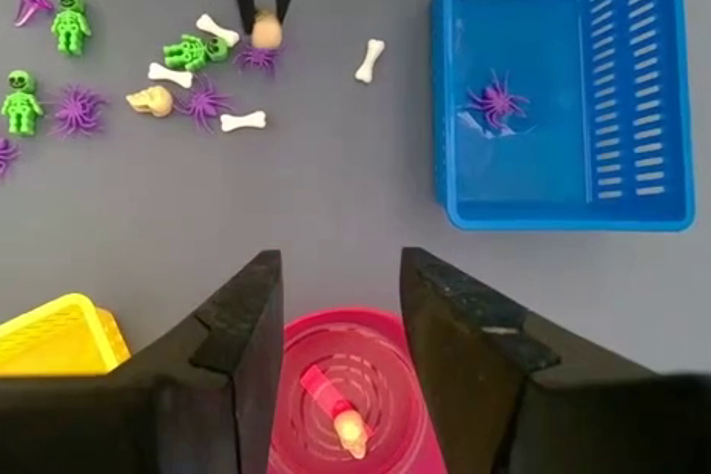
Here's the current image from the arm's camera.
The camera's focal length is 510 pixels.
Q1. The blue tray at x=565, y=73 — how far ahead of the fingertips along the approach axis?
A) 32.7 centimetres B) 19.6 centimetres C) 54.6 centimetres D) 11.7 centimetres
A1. B

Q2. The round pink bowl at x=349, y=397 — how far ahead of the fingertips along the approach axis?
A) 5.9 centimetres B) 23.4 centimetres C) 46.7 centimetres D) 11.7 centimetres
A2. D

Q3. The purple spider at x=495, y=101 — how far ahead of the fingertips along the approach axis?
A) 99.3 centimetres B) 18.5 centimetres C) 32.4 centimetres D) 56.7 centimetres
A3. B

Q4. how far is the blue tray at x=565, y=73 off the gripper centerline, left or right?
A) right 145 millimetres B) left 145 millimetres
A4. A

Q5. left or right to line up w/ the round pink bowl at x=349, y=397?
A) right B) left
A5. A

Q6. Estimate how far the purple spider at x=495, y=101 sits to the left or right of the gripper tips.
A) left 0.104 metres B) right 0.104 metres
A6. B

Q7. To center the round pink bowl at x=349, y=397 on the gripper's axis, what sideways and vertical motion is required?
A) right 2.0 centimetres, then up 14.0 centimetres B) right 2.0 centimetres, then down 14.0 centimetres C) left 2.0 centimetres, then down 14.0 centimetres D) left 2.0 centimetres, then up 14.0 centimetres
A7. B

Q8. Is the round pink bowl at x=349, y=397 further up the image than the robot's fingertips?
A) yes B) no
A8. B

